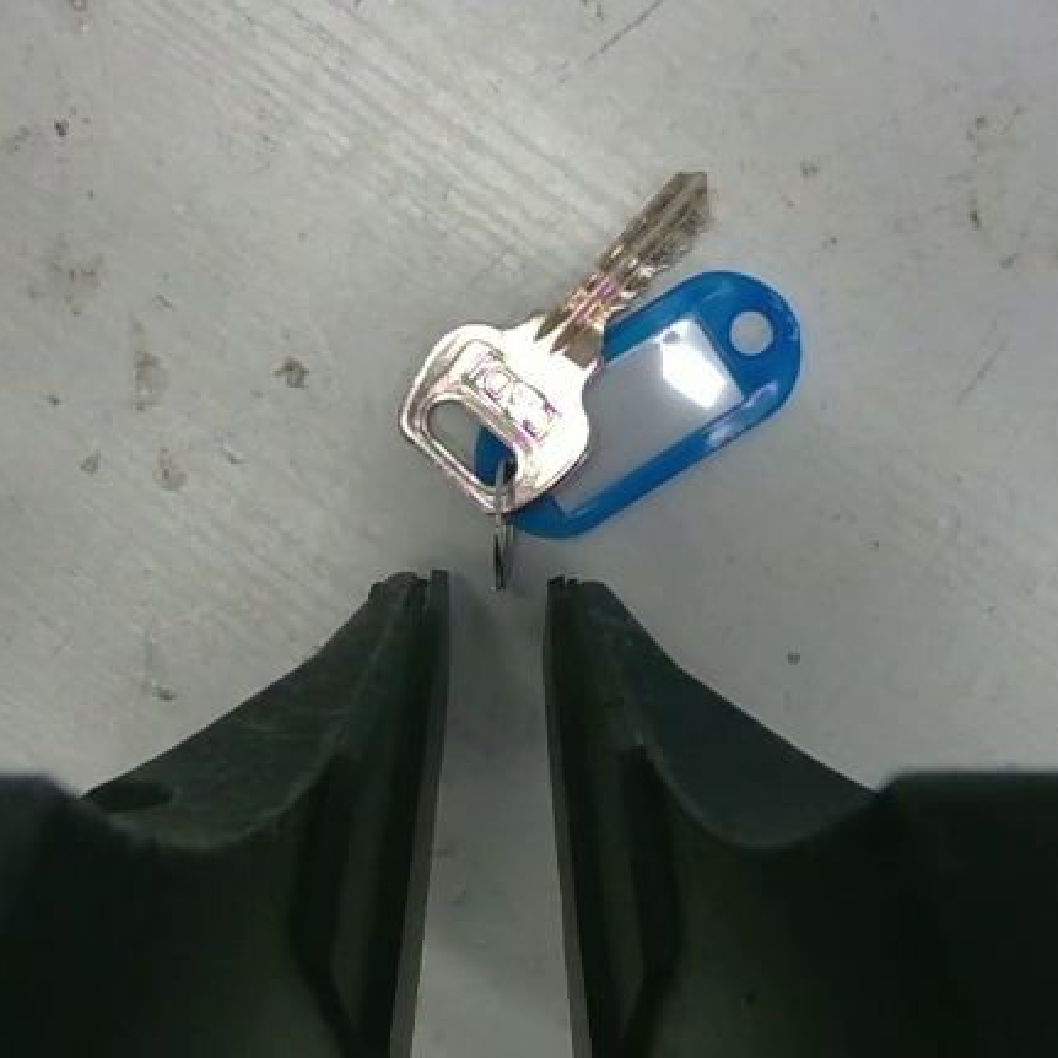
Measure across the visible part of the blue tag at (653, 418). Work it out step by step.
Real size ≈ 2.0 cm
Endpoints: (606, 343), (685, 468)
Apparent size = √((685 - 606)² + (468 - 343)²) = 148 px
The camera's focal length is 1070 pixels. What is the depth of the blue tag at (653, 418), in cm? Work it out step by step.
Distance from the camera = focal length · real size / apparent size = 1070 · 2.0 / 148 = 14.5 cm
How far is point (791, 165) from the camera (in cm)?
14.5
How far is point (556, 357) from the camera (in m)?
0.147
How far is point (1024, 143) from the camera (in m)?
0.145
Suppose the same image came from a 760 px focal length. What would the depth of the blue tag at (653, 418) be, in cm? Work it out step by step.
Distance from the camera = focal length · real size / apparent size = 760 · 2.0 / 148 = 10.3 cm
